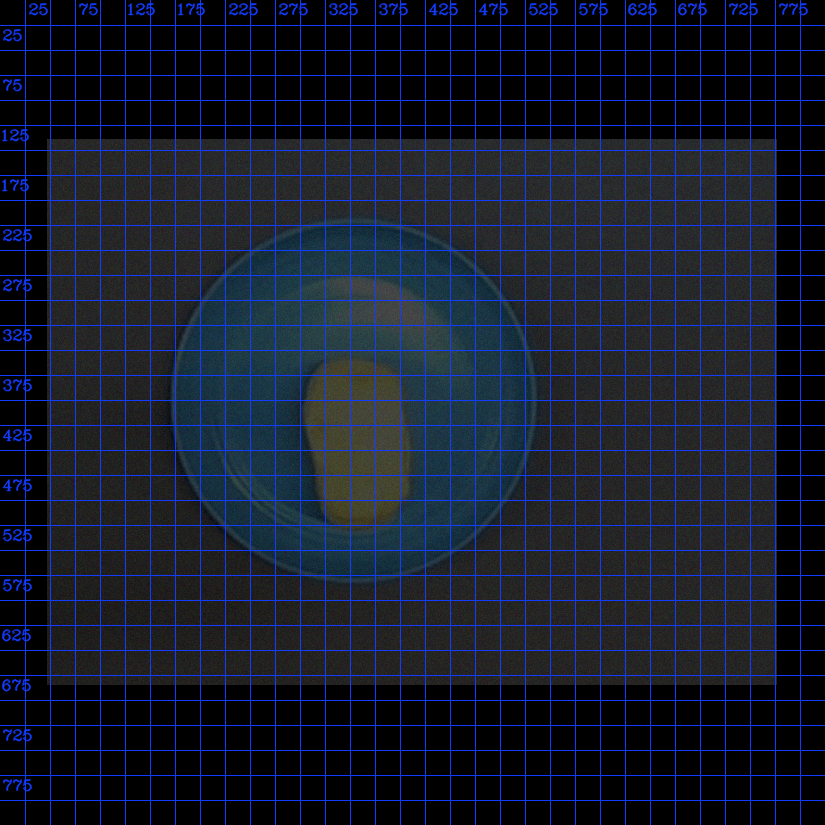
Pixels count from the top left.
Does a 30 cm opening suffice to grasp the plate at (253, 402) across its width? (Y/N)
Y.
